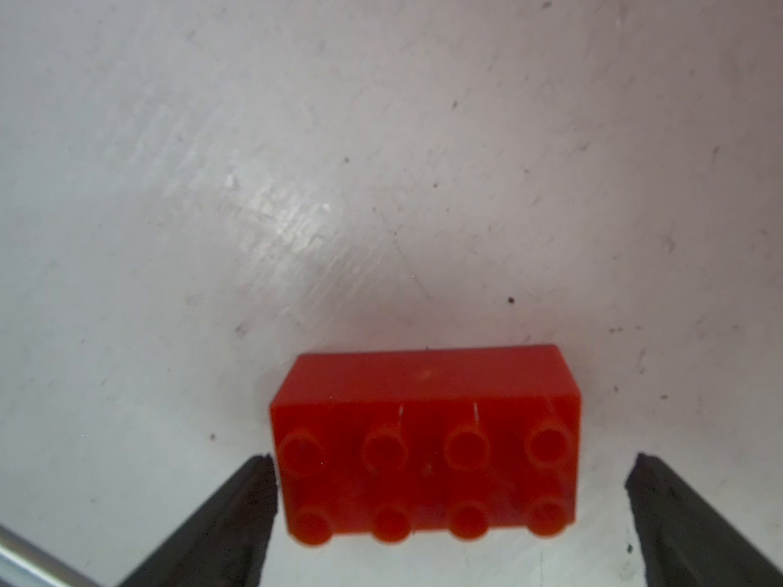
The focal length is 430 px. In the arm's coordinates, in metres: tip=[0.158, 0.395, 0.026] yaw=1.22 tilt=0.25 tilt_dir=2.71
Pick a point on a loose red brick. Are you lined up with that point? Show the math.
Loose red brick: at (424, 384)
Going straight down, the gripper lands at: (458, 482)
Gap right in the image ~ -0.007 m
Gap up in the image ~ 0.022 m
Image right, in the arm's axes = (cos(yaw), sin(yaw)) = (cos(1.22), sin(1.22)) = (0.344, 0.939)
Image up, in the arm's axes = (-sin(yaw), cos(yaw)) = (-0.939, 0.344)
Move = gap right * image right + gap up * image up = -0.007 * (0.344, 0.939) + 0.022 * (-0.939, 0.344) = (-0.023, 0.001) m
Target = tip + move = (0.158, 0.395) + (-0.023, 0.001) = (0.135, 0.396) m
Length of the move = sqrt((-0.023)**2 + 0.001**2) = 0.023 m
Lined up (within 0.02 m)? 0.023 >= 0.02, so no
